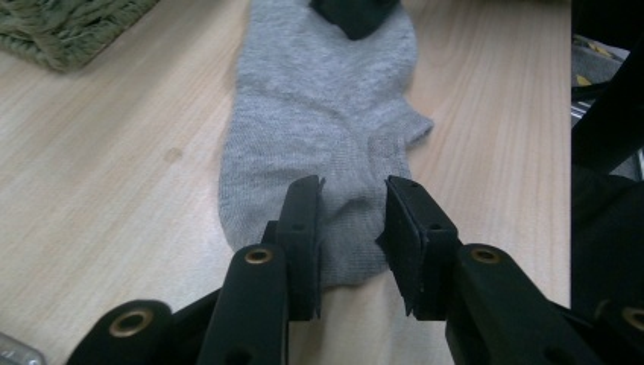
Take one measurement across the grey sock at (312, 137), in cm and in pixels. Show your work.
Real size ~ 6.0 cm
Opposite edges: (231, 125), (405, 152)
Size in the image = sqrt((405 - 231)**2 + (152 - 125)**2) = 176 px
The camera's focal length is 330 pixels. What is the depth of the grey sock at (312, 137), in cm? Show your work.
Depth = focal length * real size / size in the image = 330 * 6.0 / 176 = 11.2 cm
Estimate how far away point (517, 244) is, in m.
0.124
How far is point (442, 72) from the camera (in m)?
0.160
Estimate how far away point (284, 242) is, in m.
0.070
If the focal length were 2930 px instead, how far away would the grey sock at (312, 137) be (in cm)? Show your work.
Depth = focal length * real size / size in the image = 2930 * 6.0 / 176 = 99.9 cm
